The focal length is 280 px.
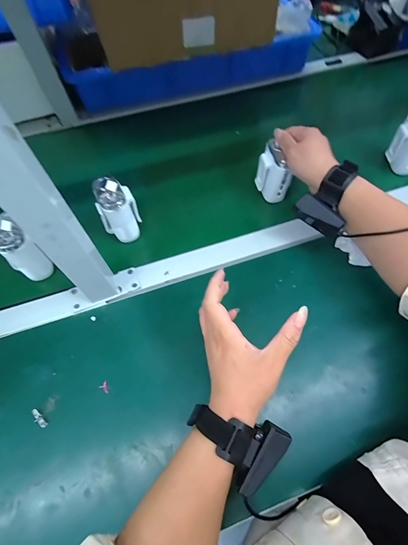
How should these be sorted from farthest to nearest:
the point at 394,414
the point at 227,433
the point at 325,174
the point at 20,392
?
the point at 325,174
the point at 20,392
the point at 394,414
the point at 227,433

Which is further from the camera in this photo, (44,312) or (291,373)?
(44,312)

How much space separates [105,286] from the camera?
1.237 feet

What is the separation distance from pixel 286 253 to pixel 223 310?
0.672 feet

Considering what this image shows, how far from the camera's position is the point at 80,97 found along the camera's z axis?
0.619 m

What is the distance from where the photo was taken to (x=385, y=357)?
13.19 inches

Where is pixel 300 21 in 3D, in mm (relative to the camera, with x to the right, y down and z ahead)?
(209, -530, 638)

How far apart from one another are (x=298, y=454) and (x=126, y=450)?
197 mm

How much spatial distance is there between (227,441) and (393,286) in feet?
0.956

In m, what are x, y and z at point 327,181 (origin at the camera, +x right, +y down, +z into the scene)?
(0.169, -0.122, 0.386)

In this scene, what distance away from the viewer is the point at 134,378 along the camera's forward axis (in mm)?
366

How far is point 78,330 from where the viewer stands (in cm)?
39.0

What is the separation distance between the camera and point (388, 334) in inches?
13.66

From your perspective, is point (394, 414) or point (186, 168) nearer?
point (394, 414)

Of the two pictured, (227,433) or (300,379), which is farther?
(300,379)

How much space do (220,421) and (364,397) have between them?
191 millimetres

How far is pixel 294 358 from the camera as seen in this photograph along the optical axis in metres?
0.354

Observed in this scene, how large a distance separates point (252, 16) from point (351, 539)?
795 mm

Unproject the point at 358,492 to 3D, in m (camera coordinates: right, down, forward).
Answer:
(0.128, 0.183, 0.214)

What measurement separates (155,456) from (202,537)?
0.096 metres

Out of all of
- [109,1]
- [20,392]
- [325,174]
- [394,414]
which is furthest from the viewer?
[109,1]

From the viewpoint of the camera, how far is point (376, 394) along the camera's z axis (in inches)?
12.44

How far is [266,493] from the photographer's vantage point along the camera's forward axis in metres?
0.277
